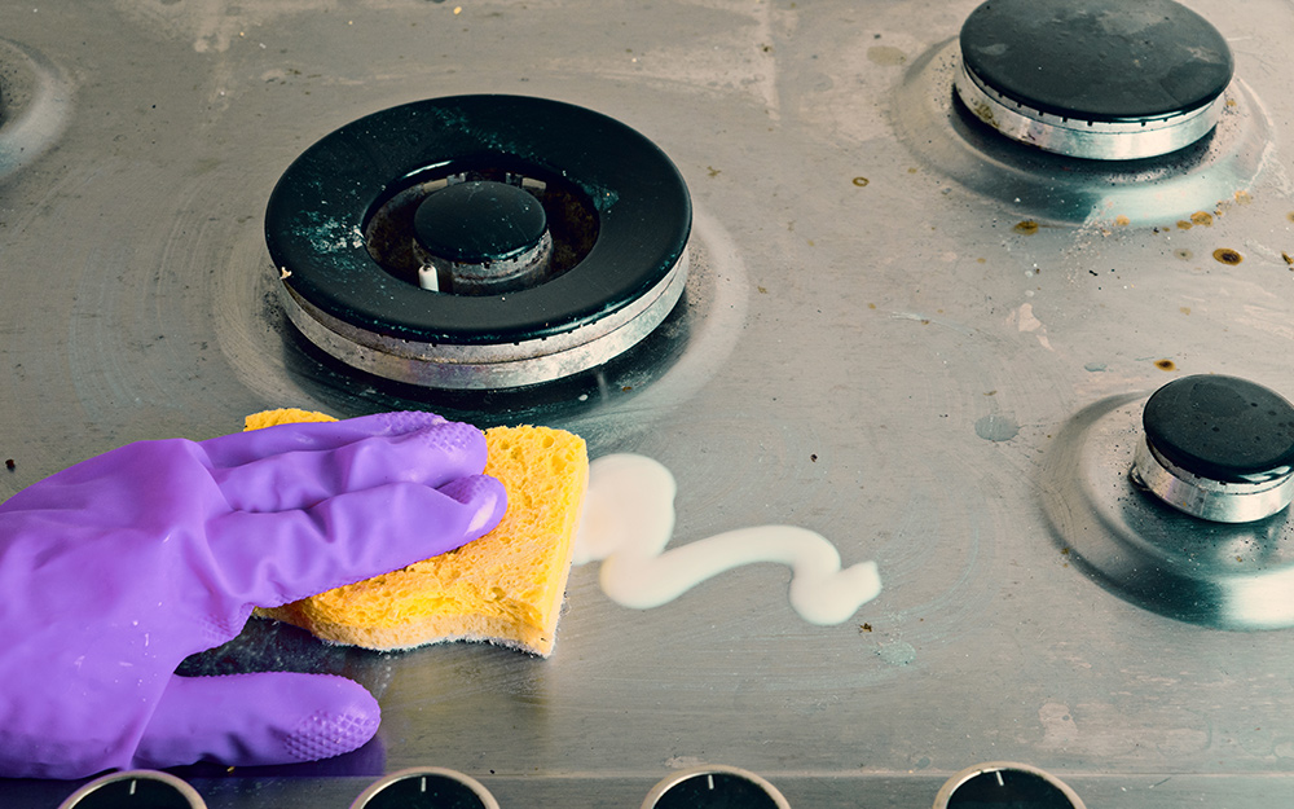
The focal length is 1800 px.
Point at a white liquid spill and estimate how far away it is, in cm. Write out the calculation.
Position in the image: (677, 571)
Endpoints: (584, 514), (876, 594)
Apparent size = √((876 − 584)² + (594 − 514)²) = 303 px
True size ≈ 8.6 cm
Distance from the camera = focal length × true size ÷ apparent size = 1800 × 8.6 ÷ 303 = 51.1 cm
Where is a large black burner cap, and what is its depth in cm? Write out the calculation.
Position in the image: (475, 143)
Endpoints: (265, 228), (689, 205)
Apparent size = √((689 − 265)² + (228 − 205)²) = 425 px
True size ≈ 13.6 cm
Distance from the camera = focal length × true size ÷ apparent size = 1800 × 13.6 ÷ 425 = 57.6 cm
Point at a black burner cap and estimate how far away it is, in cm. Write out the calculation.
Position in the image: (479, 221)
Endpoints: (413, 225), (546, 219)
Apparent size = √((546 − 413)² + (225 − 219)²) = 133 px
True size ≈ 4.2 cm
Distance from the camera = focal length × true size ÷ apparent size = 1800 × 4.2 ÷ 133 = 56.8 cm
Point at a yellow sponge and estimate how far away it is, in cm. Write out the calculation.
Position in the image: (475, 571)
Endpoints: (320, 636), (586, 486)
Apparent size = √((586 − 320)² + (636 − 486)²) = 305 px
True size ≈ 8.1 cm
Distance from the camera = focal length × true size ÷ apparent size = 1800 × 8.1 ÷ 305 = 47.8 cm
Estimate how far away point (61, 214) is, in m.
0.627
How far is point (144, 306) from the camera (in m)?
0.588
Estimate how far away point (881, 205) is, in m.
0.633
